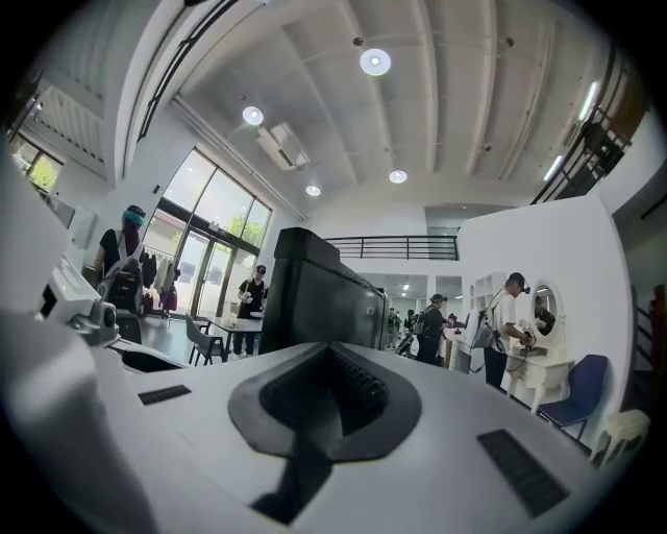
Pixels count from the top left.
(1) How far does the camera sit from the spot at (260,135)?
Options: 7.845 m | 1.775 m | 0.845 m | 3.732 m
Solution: 3.732 m
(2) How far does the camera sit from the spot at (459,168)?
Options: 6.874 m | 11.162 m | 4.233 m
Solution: 4.233 m
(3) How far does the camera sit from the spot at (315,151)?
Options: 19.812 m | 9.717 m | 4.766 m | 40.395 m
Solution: 4.766 m
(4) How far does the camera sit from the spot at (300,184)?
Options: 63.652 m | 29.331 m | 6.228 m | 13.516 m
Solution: 6.228 m
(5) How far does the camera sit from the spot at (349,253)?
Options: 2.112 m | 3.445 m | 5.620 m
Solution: 5.620 m
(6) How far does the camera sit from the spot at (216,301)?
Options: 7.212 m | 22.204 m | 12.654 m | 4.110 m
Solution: 4.110 m
